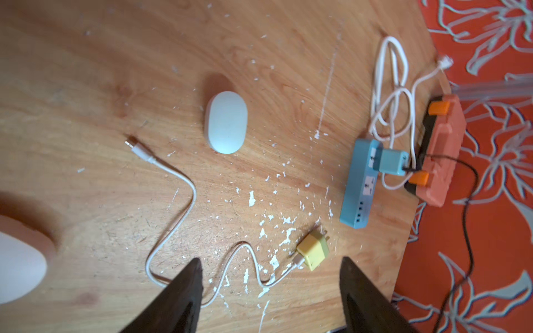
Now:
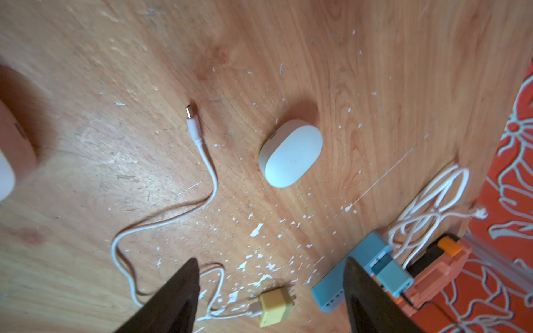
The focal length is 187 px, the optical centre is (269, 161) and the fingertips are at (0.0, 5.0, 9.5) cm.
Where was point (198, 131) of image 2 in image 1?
[145, 152]
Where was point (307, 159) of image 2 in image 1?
[240, 118]
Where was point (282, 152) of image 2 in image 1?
[216, 125]
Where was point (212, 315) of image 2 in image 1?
[268, 286]
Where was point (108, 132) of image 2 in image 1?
[86, 194]
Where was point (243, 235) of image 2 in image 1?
[244, 208]
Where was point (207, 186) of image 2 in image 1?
[186, 189]
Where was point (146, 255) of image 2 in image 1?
[179, 267]
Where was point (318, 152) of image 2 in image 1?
[245, 107]
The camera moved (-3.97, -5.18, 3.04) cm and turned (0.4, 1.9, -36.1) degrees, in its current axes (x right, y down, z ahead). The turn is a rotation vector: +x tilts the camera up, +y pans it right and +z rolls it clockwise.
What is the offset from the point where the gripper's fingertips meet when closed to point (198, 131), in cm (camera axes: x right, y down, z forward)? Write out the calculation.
Same point in image 1: (145, 152)
Lens distortion: small
Corrected for the turn = (145, 152) rotated by (-0.4, -1.9, 36.1) degrees = (166, 78)
Parallax in y = 78 − 131 = -53 px
Pixels from centre = 78 − 161 = -83 px
Depth = (focal length × move down − pixels from centre × move ahead) / parallax = (187 × (-5.18) − (-83) × 3.04) / (-53) = (-968.66 − (-252.32)) / (-53) = -716.34 / (-53) = 13.5 cm
Right of the camera ≈ -5.2 cm
Down from the camera ≈ -2.0 cm
Offset = (right, down, depth) − fingertips = (-5.2, -2.0, 13.5) − (0.0, 5.0, 9.5) = (-5.2, -7.0, 4.0) cm
Between the fingers? no
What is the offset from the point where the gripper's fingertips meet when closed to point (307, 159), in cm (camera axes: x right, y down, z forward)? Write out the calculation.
Same point in image 1: (240, 118)
Lens distortion: small
Corrected for the turn = (240, 118) rotated by (-0.4, -1.9, 36.1) degrees = (265, 108)
Parallax in y = 108 − 159 = -51 px
Pixels from centre = 108 − 161 = -53 px
Depth = (focal length × move down − pixels from centre × move ahead) / parallax = (187 × (-5.18) − (-53) × 3.04) / (-51) = (-968.66 − (-161.12)) / (-51) = -807.54 / (-51) = 15.8 cm
Right of the camera = (x − centre x) × depth / focal length = (307 − 269) × 15.8 / 187 = 3.2 cm
Down from the camera = (y − centre y) × depth / focal length = (159 − 161) × 15.8 / 187 = -0.2 cm
Offset = (right, down, depth) − fingertips = (3.2, -0.2, 15.8) − (0.0, 5.0, 9.5) = (3.2, -5.2, 6.3) cm
Between the fingers? no
